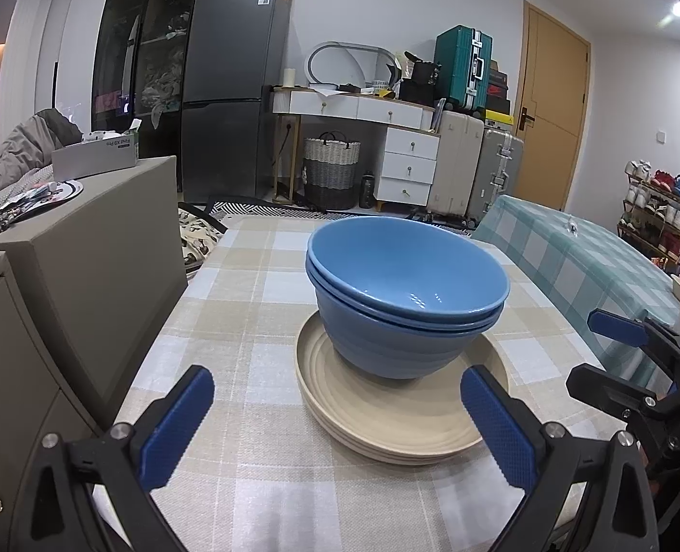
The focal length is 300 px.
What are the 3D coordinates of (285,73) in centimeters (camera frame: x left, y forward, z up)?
(32.1, 143.1, 120.1)

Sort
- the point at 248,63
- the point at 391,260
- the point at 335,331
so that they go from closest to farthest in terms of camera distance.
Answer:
the point at 335,331, the point at 391,260, the point at 248,63

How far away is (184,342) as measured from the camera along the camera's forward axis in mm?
274

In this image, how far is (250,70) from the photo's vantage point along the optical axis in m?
1.283

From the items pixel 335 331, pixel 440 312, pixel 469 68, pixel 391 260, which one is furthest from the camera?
pixel 469 68

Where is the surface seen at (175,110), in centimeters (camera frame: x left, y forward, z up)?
(101.1, 140.5, 102.9)

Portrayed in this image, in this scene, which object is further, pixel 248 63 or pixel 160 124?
pixel 160 124

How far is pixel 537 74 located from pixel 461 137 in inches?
51.67

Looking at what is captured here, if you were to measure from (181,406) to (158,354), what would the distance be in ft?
0.731

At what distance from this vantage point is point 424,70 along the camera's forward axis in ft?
4.662

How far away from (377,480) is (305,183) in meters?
1.836

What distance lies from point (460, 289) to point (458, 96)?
70.61 inches

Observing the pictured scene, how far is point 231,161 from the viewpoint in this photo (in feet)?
5.120

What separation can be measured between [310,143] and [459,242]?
160.0 cm

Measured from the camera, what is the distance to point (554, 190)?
2.261 metres

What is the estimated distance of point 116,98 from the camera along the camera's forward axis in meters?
1.263

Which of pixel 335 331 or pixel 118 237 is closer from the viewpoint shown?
pixel 335 331

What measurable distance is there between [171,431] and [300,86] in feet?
6.371

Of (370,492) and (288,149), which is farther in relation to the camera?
(288,149)

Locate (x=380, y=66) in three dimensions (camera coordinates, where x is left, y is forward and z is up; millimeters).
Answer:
(-290, 1683, 1474)

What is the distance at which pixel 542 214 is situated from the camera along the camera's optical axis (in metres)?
0.691

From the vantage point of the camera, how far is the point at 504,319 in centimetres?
37.6

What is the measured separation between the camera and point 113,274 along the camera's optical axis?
1.096 ft
